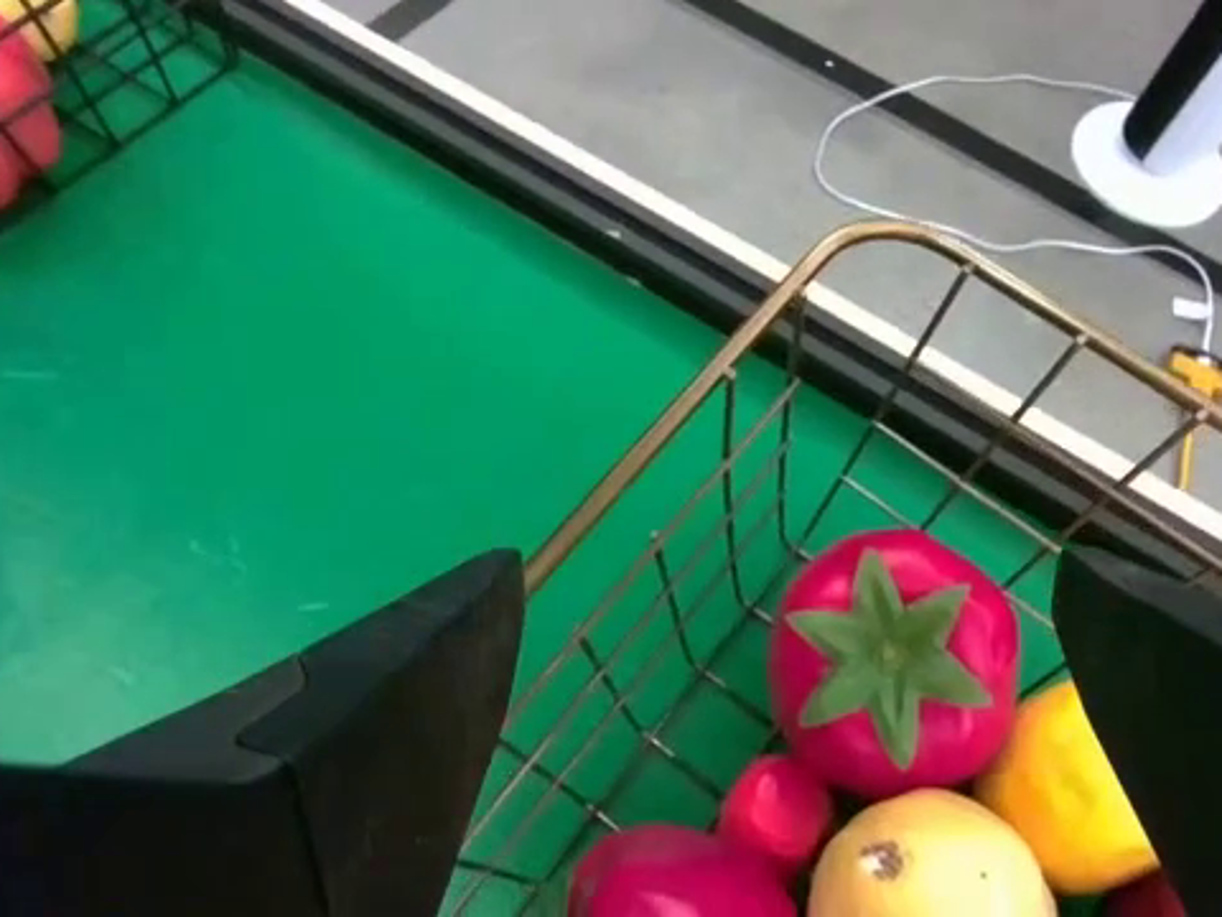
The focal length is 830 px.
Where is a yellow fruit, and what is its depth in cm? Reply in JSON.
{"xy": [925, 857], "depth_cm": 17.5}
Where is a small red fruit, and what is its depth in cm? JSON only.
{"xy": [777, 803], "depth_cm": 21.3}
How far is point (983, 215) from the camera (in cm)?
147.0
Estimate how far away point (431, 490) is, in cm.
27.3
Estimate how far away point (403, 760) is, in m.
0.074
